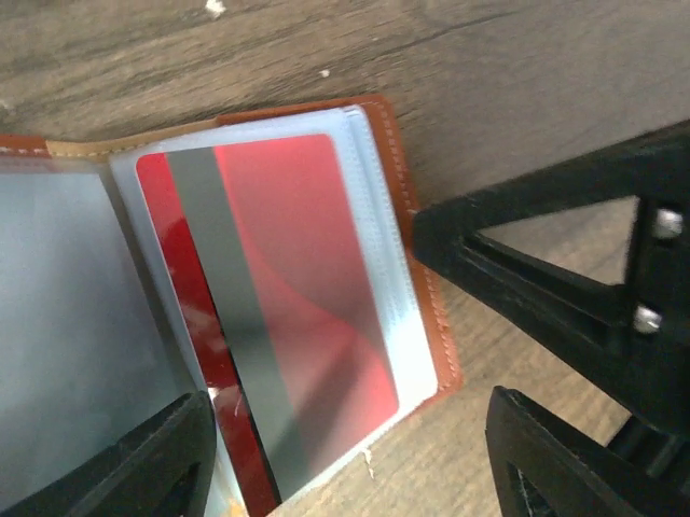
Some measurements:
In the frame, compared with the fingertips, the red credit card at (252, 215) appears higher.
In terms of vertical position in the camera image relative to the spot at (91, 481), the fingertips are further up.
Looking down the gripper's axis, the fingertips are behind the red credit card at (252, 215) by 1.2 inches.
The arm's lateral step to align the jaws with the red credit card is 1.0 inches left.
